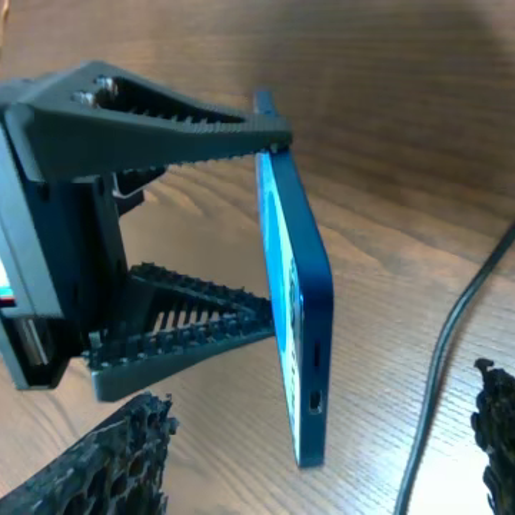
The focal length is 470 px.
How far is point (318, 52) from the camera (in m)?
0.301
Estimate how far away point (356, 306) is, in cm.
27.1
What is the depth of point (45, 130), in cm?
11.7
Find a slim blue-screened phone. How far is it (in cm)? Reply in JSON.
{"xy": [298, 265], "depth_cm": 9.8}
